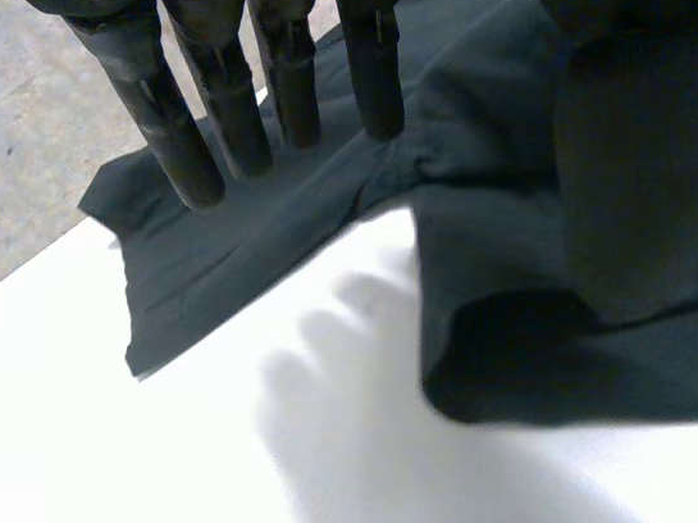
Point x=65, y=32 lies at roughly 0.560 meters from the camera.
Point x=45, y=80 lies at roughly 0.559 meters from the camera.
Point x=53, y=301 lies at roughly 0.461 meters from the camera.
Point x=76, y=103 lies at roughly 0.579 meters from the camera.
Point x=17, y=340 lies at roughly 0.432 meters from the camera.
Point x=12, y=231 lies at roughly 0.571 meters from the camera.
